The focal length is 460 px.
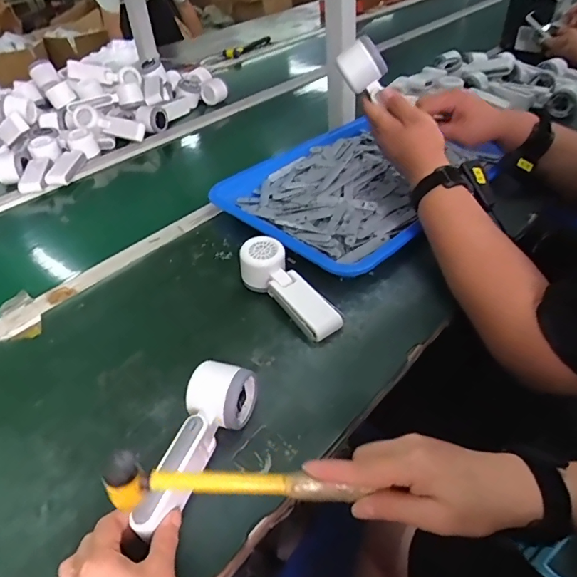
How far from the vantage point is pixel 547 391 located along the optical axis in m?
0.524

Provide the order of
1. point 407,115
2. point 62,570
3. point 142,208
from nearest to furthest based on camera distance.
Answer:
1. point 62,570
2. point 407,115
3. point 142,208

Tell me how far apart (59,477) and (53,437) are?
49 mm

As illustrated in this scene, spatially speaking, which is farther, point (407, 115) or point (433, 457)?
point (407, 115)

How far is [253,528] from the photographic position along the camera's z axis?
0.396 meters

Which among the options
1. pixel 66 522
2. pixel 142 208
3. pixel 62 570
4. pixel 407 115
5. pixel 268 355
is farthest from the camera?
pixel 142 208

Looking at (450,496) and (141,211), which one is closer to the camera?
(450,496)

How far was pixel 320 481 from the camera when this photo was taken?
341 millimetres

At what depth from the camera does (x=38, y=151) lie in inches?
38.39

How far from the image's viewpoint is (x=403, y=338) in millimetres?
553

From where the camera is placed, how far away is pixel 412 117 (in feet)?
2.083

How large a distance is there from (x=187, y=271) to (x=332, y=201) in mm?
252

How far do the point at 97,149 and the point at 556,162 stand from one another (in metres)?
0.926

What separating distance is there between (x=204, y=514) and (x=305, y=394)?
0.154m

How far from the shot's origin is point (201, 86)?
1.241 meters

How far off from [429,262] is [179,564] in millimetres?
456

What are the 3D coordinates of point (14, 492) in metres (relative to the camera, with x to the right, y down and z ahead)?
(-0.257, 0.191, 0.432)

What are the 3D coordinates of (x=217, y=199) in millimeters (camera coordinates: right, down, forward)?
(-116, -145, 755)

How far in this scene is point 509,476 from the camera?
324 mm

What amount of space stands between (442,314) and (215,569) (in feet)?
1.259

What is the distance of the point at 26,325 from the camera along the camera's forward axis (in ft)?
1.986

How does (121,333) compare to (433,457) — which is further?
(121,333)

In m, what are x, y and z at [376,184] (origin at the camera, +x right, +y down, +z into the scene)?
(0.148, -0.174, 0.774)
